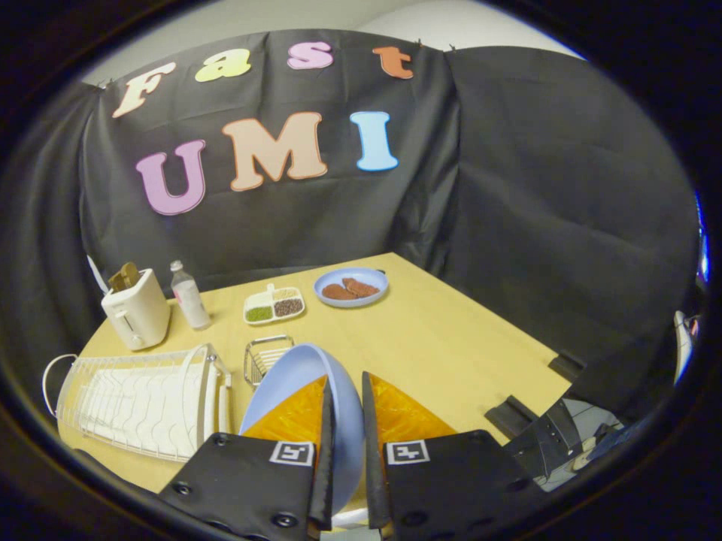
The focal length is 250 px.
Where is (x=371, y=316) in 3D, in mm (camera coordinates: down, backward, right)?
(124, -569, 26)

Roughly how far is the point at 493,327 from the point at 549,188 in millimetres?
684

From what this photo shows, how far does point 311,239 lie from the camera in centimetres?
93.0

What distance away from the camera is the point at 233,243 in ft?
2.756

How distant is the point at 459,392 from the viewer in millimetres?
344

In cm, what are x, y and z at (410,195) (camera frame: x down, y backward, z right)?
(-36.7, -99.5, 21.2)

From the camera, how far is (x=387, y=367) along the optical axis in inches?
16.39

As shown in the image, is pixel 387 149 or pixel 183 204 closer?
pixel 183 204

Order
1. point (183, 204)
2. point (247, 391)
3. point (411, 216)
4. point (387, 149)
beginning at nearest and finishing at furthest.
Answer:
point (247, 391) → point (183, 204) → point (387, 149) → point (411, 216)

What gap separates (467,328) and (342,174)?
74.7cm

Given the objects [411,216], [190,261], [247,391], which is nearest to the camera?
[247,391]

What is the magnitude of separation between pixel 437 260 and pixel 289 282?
726mm

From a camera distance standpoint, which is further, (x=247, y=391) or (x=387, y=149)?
(x=387, y=149)

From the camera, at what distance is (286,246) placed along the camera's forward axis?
2.990 feet

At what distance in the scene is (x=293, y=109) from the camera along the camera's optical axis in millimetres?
726

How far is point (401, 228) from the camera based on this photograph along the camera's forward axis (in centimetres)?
103.3

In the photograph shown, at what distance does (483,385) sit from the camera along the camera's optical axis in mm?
347

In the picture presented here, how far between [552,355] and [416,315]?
13.64 inches

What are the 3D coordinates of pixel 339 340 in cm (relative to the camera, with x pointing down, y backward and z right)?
(16.8, -49.4, -4.4)

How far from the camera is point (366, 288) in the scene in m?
0.672

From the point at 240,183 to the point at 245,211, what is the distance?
0.124 m

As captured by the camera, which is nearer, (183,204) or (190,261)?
(183,204)

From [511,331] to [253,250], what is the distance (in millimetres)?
892
